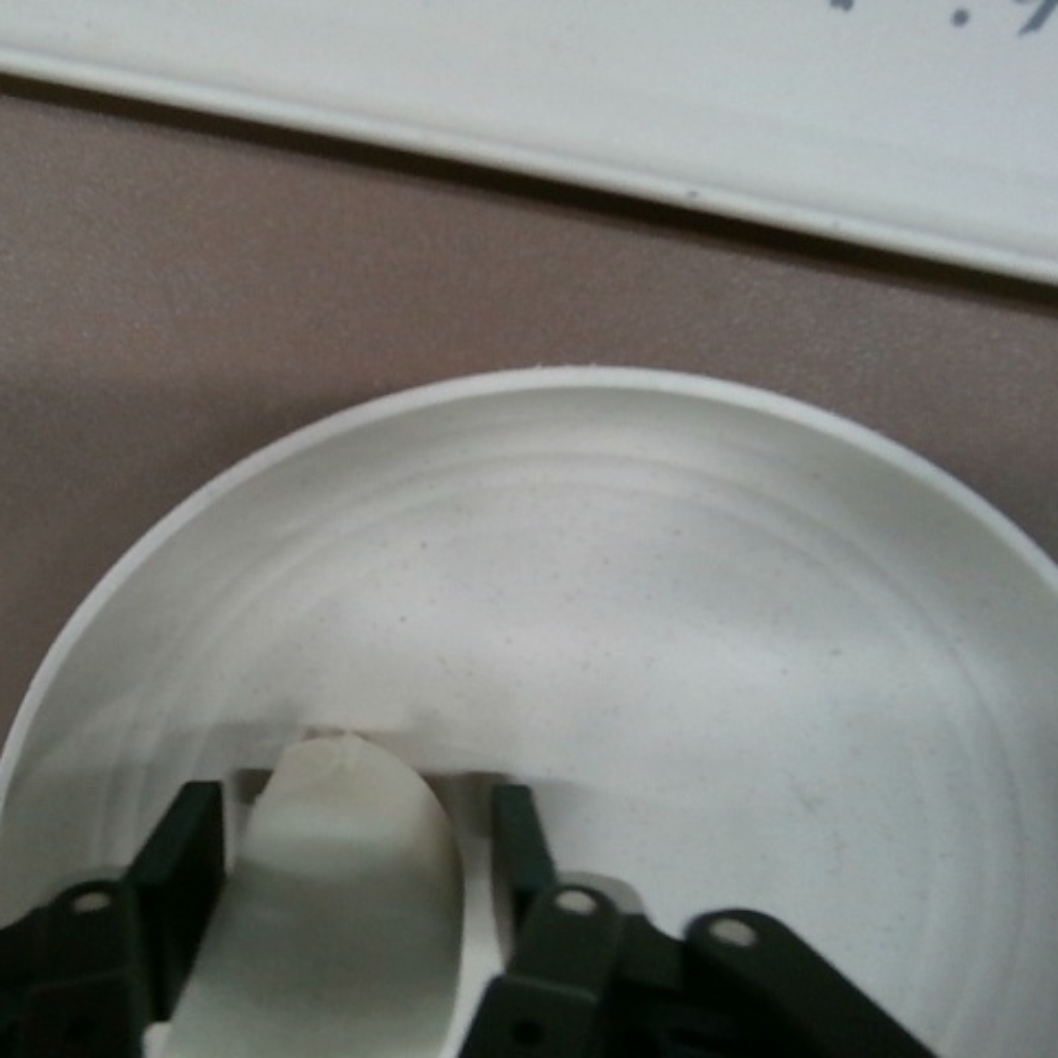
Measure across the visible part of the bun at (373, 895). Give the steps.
True size ≈ 3.8 cm
Edge pixels: (221, 895), (461, 895)
Apparent size = 461 − 221 = 240 px
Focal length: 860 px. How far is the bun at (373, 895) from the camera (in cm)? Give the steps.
Distance from the camera = focal length × true size / apparent size = 860 × 3.8 / 240 = 13.6 cm
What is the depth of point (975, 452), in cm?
14.7
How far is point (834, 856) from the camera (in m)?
0.16
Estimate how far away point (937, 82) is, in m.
0.13
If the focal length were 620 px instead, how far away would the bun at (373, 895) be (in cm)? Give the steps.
Distance from the camera = focal length × true size / apparent size = 620 × 3.8 / 240 = 9.8 cm
